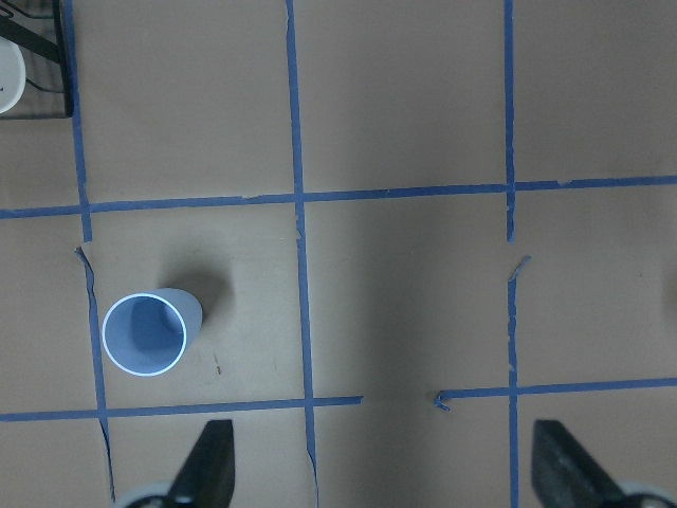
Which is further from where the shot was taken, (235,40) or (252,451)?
(252,451)

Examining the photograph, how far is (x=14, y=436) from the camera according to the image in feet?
1.877

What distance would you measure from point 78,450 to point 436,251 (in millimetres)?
481

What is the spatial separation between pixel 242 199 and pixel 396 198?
17.4 centimetres

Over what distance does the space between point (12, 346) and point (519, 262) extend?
0.595 meters

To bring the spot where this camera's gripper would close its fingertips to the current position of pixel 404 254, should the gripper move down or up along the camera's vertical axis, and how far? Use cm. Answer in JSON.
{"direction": "up", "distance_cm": 5.7}

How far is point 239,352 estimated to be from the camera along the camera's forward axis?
1.869ft

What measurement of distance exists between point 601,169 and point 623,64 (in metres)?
0.120

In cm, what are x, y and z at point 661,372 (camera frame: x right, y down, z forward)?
(38.0, 14.2, 58.1)

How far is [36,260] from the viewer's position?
1.822ft

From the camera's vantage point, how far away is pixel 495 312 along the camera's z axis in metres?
0.571

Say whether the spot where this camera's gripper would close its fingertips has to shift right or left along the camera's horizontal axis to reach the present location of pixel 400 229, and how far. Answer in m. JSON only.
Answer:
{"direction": "right", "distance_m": 0.054}

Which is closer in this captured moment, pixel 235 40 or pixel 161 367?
pixel 161 367

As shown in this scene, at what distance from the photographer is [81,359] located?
1.859 feet

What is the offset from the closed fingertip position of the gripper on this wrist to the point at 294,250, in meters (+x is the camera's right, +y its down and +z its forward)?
(-0.067, -0.062, 0.400)

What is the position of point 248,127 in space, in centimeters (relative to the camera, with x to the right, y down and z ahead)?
(-10.6, -14.0, 54.7)

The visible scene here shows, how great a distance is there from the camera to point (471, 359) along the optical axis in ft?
1.887

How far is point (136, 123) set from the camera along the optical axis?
544mm

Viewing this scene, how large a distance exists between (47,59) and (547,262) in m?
0.603

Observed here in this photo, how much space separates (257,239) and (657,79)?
19.24 inches

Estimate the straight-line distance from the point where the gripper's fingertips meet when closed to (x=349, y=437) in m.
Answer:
0.450

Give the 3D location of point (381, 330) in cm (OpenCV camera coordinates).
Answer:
(4.4, 9.1, 57.0)

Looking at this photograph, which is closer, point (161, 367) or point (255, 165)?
point (161, 367)

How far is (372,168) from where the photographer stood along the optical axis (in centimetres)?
55.4

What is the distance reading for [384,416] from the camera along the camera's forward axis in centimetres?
57.9
